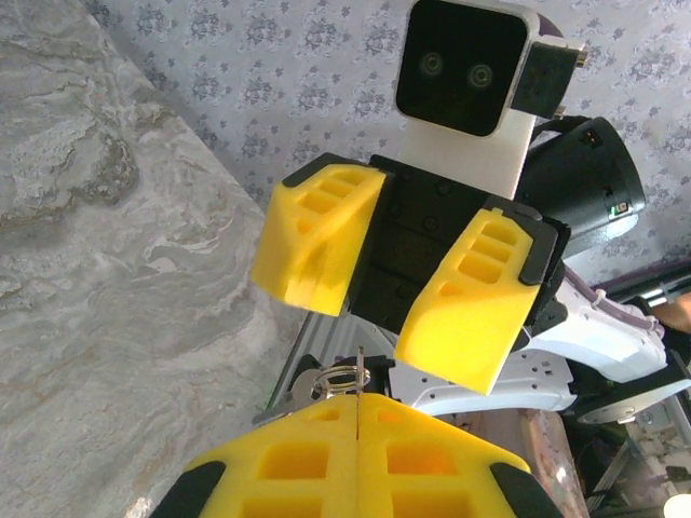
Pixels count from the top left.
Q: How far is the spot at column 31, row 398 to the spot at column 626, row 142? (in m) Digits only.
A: 0.744
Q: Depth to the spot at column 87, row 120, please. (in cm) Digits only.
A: 49.2
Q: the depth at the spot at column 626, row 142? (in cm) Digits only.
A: 59.2
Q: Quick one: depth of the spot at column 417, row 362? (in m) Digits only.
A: 0.102
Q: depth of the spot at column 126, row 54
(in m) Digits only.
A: 0.646
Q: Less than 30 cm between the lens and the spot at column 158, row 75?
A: No.
